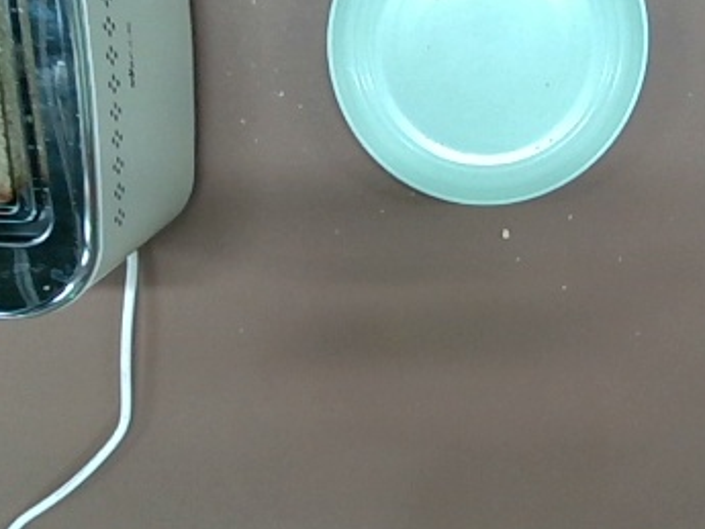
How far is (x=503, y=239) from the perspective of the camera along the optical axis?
1.788ft

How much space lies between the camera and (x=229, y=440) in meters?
0.616

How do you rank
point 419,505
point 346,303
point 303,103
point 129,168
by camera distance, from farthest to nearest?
point 419,505 > point 346,303 > point 303,103 > point 129,168

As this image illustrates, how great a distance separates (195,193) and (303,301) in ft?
0.347

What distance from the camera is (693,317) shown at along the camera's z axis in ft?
1.799

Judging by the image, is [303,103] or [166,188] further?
[303,103]

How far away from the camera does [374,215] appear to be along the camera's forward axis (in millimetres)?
549

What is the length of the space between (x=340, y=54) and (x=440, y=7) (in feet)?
0.229

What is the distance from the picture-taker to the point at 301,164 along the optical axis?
54.3cm

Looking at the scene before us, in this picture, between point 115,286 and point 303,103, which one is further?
point 115,286

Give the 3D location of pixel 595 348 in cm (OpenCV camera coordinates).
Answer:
(17.8, 6.1, 56.3)

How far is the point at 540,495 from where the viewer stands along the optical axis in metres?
0.606

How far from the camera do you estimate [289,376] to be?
59.4cm

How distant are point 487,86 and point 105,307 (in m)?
0.313

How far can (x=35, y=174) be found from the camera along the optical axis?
37.3cm

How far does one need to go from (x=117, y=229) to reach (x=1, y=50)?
99 mm

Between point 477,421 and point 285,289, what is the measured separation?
0.573 feet

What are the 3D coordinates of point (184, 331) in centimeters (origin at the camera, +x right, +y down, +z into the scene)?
(-12.0, 4.9, 59.1)

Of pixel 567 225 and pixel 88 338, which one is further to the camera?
pixel 88 338

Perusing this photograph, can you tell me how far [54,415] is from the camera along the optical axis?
62.4 centimetres

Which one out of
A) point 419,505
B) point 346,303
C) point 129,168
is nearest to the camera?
point 129,168

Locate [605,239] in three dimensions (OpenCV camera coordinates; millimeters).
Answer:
(177, -17, 537)

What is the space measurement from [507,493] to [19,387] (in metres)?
0.378
